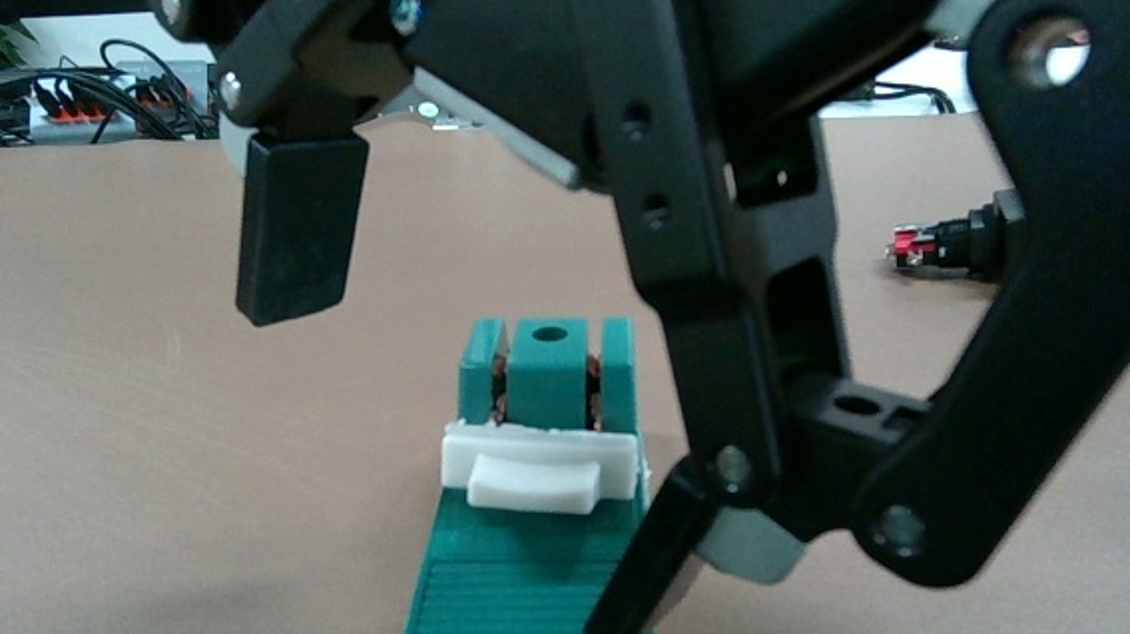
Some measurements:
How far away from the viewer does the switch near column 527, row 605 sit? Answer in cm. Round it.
Approximately 13 centimetres

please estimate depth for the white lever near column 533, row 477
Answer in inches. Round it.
Approximately 6 inches

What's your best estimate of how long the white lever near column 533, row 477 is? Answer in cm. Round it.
Approximately 4 centimetres

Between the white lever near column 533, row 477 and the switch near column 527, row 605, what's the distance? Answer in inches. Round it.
Approximately 1 inch

